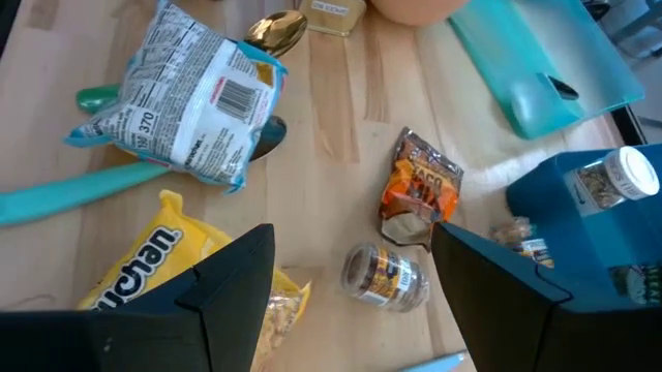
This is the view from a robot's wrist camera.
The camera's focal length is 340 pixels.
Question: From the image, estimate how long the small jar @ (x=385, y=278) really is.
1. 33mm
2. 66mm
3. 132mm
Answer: 2

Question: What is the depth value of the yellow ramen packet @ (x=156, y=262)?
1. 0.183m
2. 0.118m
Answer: 1

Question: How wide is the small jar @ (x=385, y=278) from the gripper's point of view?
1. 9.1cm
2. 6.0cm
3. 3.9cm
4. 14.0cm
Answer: 3

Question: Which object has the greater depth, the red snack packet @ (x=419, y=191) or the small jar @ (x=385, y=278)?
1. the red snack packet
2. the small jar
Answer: 1

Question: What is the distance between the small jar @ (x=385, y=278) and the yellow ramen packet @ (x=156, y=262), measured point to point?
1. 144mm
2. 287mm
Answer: 1

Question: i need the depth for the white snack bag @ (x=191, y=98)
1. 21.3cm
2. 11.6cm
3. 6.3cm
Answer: 1

